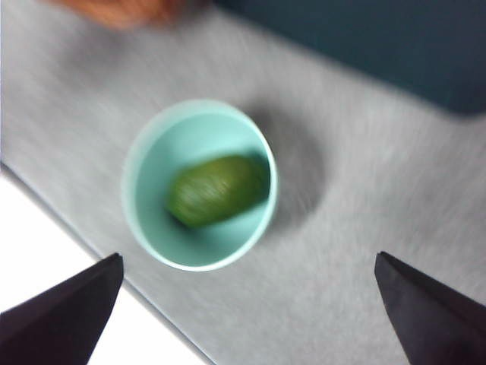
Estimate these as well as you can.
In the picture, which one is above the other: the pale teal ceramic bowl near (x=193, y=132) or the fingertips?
The pale teal ceramic bowl near (x=193, y=132).
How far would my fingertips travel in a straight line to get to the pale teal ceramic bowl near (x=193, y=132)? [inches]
6.7 in.
